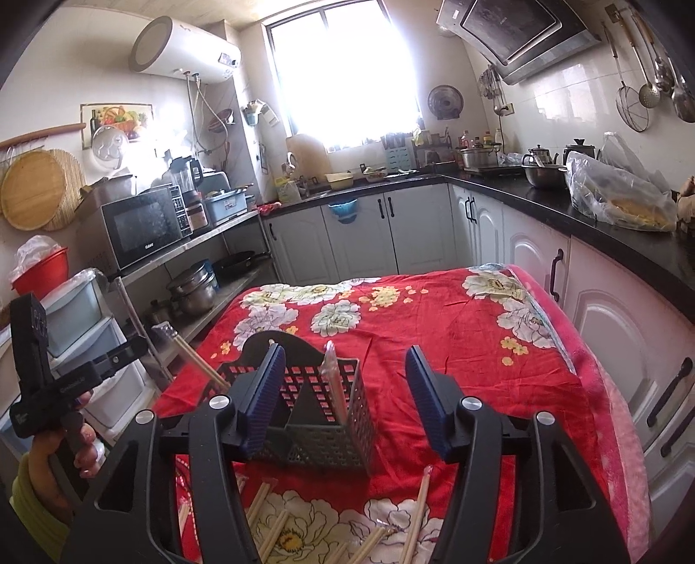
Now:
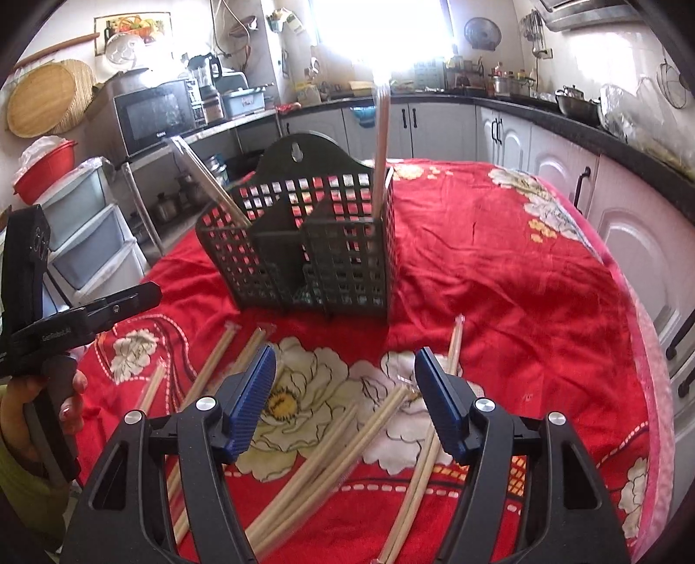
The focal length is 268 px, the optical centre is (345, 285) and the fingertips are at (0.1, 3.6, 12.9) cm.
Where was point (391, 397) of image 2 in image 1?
[373, 535]
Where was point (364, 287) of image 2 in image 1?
[345, 457]
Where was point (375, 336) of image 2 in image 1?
[359, 487]
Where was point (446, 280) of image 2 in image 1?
[417, 433]
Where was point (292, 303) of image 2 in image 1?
[288, 462]
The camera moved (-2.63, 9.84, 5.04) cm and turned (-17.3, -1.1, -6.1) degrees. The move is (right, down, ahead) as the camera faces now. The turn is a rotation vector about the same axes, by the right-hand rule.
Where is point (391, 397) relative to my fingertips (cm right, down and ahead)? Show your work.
Match in image 1: (373, 535)
Lens distortion: too large to triangulate
Estimated depth ≈ 18.5 cm
Right of the camera ≈ 3.5 cm
Down from the camera ≈ 8.4 cm
From the fingertips = (right, down, depth) - fingertips = (3.5, 8.4, 18.5) - (0.1, 3.6, 12.9) = (3.4, 4.8, 5.6) cm
If I closed now, would that point be between the fingertips? no
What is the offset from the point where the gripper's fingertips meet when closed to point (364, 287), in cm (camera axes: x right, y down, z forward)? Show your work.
Match in image 1: (345, 457)
Lens distortion: too large to triangulate
Estimated depth ≈ 22.6 cm
Right of the camera = (x - centre x) × depth / focal length = (364 - 345) × 22.6 / 268 = 1.6 cm
Down from the camera = (y - centre y) × depth / focal length = (287 - 285) × 22.6 / 268 = 0.2 cm
From the fingertips = (right, down, depth) - fingertips = (1.6, 0.2, 22.6) - (0.1, 3.6, 12.9) = (1.5, -3.4, 9.7) cm
If I closed now, would that point be between the fingertips? no
